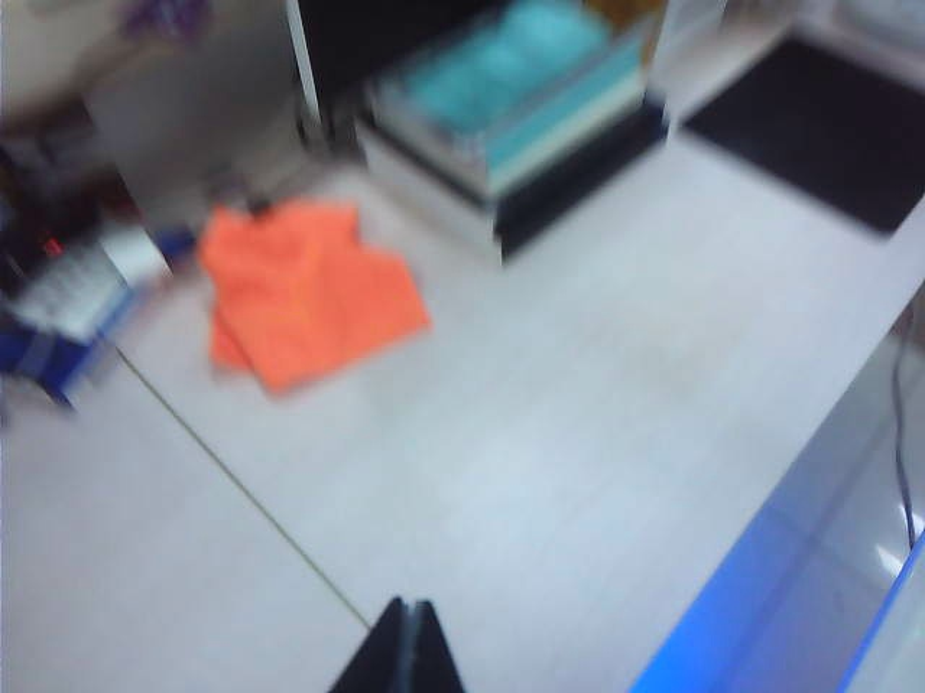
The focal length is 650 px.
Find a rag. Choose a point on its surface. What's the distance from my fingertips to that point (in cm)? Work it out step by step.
Where the fingertips would meet: at (410, 610), depth ~ 9.5 cm
Rag: at (305, 290), depth ~ 60.3 cm
Ahead = object depth - fingertip depth = 60.3 - 9.5 = 50.8 cm
Right of the fingertips ~ -14.6 cm
Down from the fingertips ~ -9.1 cm
Distance = sqrt(ahead**2 + right**2 + down**2) = sqrt(50.8**2 + (-14.6)**2 + (-9.1)**2) = 53.6 cm
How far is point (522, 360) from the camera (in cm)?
60.4
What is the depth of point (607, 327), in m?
0.629
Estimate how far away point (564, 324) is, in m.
0.630
